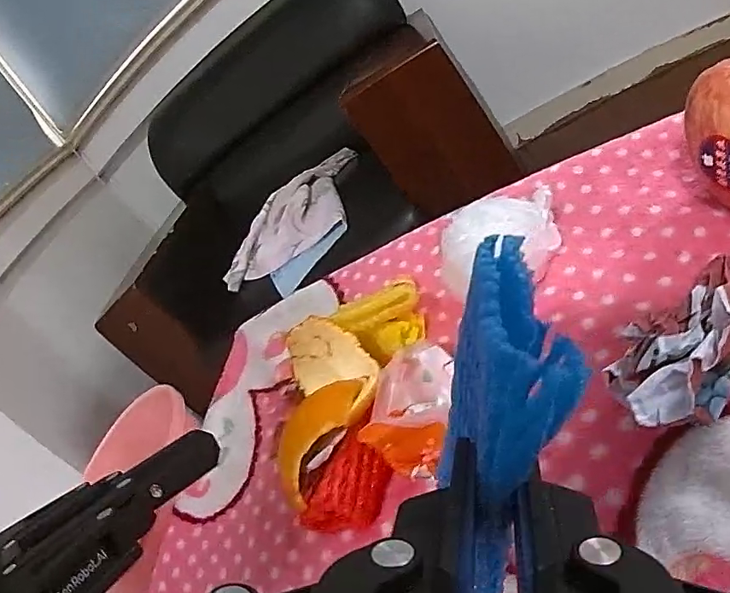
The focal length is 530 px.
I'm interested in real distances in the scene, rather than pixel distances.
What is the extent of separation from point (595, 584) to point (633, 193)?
0.259 m

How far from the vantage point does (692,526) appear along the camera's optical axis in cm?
13.9

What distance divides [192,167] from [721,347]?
1.459 m

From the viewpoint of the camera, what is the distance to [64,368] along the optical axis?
131.0 centimetres

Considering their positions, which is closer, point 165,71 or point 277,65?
point 277,65

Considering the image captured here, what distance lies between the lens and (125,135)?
1.569 metres

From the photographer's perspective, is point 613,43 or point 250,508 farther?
point 613,43

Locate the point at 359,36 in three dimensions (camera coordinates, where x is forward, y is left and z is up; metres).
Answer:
(1.208, 0.044, 0.646)

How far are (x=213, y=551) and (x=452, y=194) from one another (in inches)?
26.76

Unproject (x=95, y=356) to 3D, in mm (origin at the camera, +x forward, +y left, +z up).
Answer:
(1415, 816, -163)

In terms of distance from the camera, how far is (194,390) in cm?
115.8

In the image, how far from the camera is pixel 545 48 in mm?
1364

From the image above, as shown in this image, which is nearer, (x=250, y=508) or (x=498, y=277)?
(x=498, y=277)

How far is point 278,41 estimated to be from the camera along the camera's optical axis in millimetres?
1252

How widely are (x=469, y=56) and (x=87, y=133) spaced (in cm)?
127.4

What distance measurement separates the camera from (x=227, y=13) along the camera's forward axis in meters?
1.327

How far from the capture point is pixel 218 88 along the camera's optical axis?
1.331m
